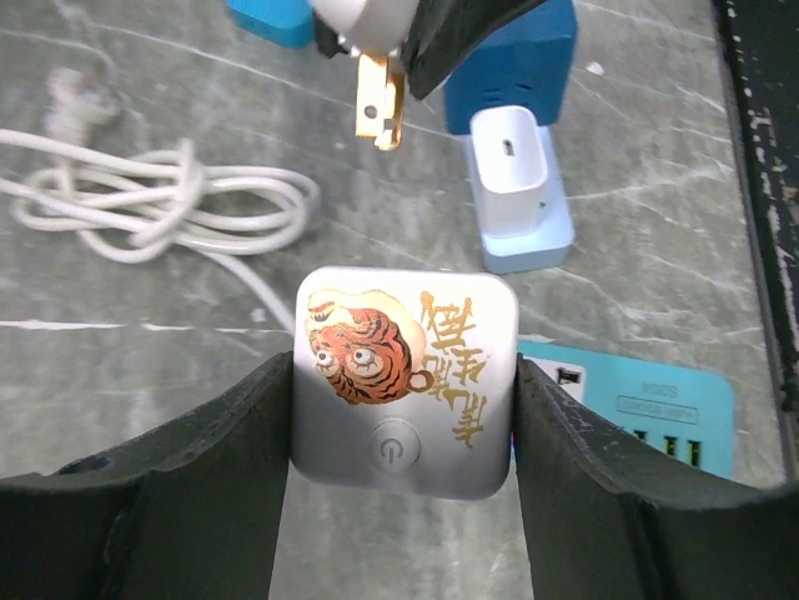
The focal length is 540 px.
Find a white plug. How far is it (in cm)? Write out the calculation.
Position in the image: (507, 143)
Edges: (506, 107), (514, 236)
Size in the image = √((514 − 506)² + (236 − 107)²) = 129 px
True size ≈ 5.8 cm
Distance = focal length × true size / size in the image = 540 × 5.8 / 129 = 24.3 cm
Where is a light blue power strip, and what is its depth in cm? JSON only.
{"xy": [668, 403], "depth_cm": 22.5}
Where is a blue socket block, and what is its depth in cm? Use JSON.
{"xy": [514, 69], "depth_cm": 24.0}
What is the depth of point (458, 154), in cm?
31.1
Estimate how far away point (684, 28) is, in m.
0.33
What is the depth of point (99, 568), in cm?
5.7
